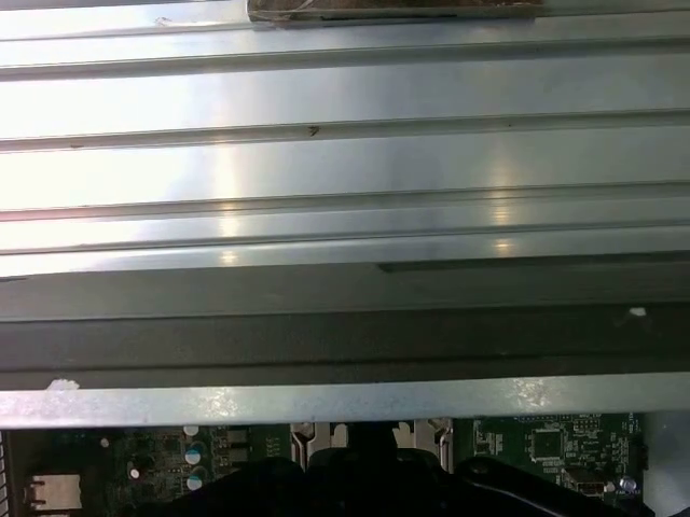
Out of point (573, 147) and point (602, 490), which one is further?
point (573, 147)

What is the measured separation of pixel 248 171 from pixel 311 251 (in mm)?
59

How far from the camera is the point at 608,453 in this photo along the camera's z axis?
8.85 inches

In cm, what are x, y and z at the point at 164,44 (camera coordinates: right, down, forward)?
(-9.9, -12.2, 23.4)

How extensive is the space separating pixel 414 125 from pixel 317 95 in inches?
2.27

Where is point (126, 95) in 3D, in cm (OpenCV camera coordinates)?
(-12.0, -9.4, 23.4)

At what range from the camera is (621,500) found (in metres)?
0.226

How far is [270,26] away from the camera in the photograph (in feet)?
0.779

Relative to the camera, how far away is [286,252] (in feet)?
0.829

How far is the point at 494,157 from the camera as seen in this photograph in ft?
0.808

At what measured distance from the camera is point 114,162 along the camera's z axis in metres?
0.242

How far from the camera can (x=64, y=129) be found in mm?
232

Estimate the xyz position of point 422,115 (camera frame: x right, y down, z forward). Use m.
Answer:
(0.045, -0.085, 0.242)

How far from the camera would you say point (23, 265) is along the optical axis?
0.246 meters

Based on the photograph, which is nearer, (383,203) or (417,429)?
(417,429)

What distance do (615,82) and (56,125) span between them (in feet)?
1.023

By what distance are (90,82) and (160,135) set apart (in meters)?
0.046

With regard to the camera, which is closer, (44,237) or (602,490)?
(602,490)

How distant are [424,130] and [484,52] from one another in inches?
2.14

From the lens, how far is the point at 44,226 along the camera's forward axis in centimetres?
24.3

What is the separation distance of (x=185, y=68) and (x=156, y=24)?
0.093ft
